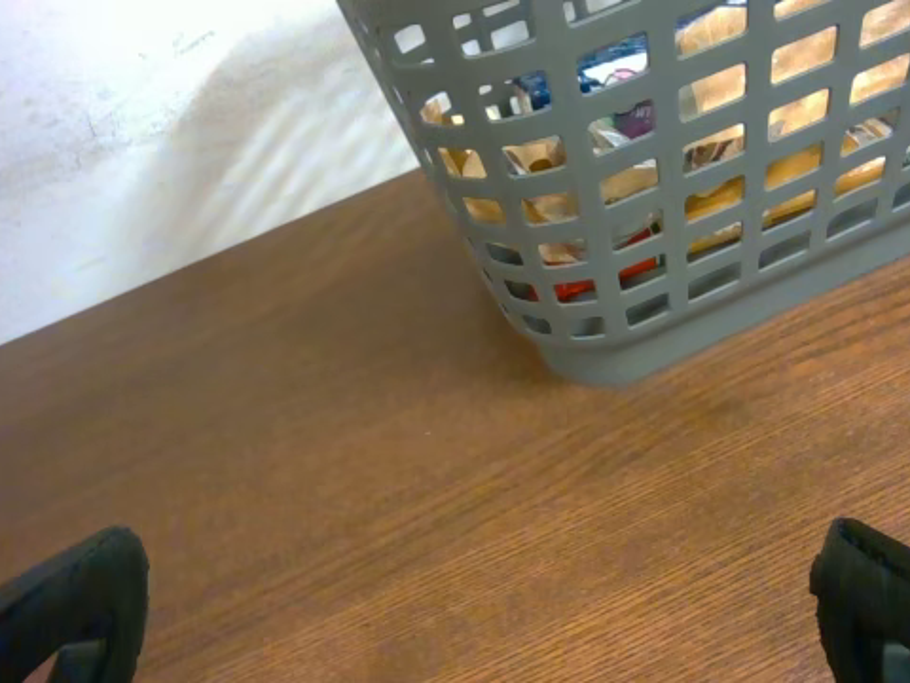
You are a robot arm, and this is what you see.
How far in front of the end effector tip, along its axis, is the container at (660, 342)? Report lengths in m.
Approximately 0.207 m.

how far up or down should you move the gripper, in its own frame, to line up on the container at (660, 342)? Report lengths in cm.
Down: 6.4 cm.

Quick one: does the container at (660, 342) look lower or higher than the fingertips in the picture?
Higher.

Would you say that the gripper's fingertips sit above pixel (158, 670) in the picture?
Yes.

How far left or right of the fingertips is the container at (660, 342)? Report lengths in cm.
Right: 7.7 cm.

